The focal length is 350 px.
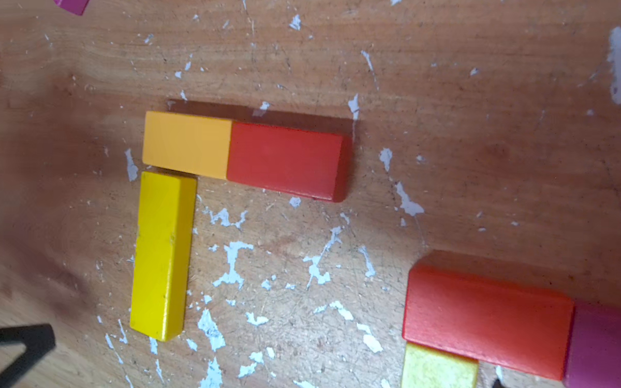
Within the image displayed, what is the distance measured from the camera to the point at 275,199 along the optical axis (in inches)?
7.41

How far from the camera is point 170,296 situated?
0.204 metres

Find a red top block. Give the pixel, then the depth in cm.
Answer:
(487, 322), 13.0 cm

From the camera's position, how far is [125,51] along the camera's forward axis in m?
0.236

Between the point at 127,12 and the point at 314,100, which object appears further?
the point at 127,12

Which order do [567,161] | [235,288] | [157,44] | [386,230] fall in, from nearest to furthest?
[567,161] < [386,230] < [235,288] < [157,44]

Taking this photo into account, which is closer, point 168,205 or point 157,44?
point 168,205

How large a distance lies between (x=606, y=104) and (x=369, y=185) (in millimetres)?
95

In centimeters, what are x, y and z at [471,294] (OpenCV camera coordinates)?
(6.4, 3.7, 13.3)

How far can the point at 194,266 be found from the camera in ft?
0.699

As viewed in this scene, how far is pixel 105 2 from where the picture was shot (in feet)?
0.799

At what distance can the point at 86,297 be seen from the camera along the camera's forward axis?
255mm

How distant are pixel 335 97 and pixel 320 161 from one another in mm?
34

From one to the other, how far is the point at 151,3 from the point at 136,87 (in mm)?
48

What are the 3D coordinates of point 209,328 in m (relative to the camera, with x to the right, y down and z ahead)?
(-0.060, 0.076, 0.208)

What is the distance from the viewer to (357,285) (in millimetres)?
168

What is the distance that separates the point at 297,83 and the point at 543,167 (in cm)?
11.8

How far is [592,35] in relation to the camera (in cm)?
12.9
